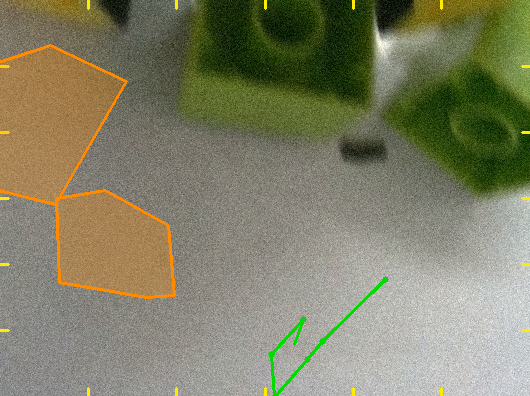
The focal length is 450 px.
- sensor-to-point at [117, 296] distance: 81 mm.
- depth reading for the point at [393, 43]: 106 mm.
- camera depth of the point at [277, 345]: 88 mm.
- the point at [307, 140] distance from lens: 96 mm.
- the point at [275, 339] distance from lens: 88 mm.
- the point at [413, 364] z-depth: 95 mm.
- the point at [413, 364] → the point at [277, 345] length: 30 mm.
